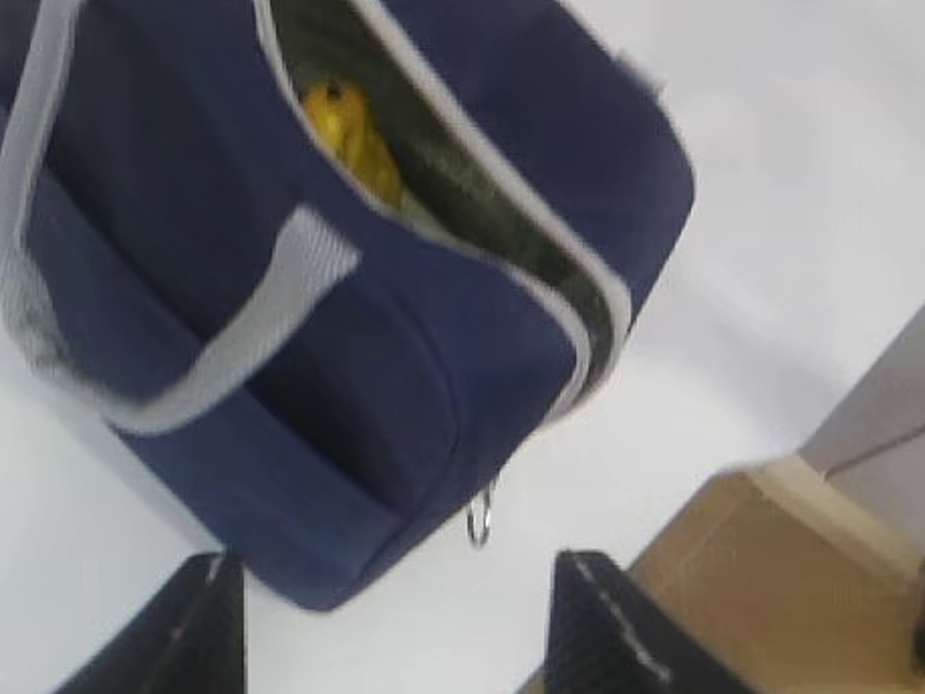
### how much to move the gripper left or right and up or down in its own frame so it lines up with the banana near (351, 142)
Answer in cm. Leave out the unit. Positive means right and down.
[-1.3, -2.8]

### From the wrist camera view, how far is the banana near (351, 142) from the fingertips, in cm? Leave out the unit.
21.8

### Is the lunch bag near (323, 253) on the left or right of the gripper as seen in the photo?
left

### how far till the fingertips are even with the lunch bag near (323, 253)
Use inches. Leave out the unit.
5.0

